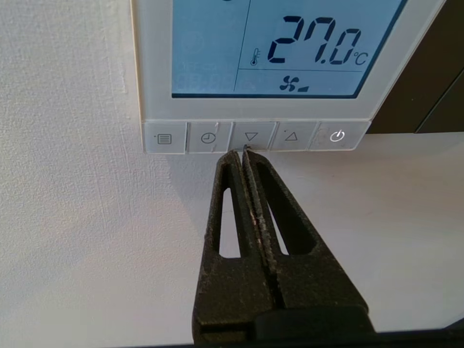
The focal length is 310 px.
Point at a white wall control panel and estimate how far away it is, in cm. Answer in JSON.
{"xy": [157, 58], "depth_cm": 8.8}
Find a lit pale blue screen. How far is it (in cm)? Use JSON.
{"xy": [287, 49], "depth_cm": 9.0}
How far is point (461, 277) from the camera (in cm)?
29.1
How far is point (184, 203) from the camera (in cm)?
16.7
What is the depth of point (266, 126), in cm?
11.1
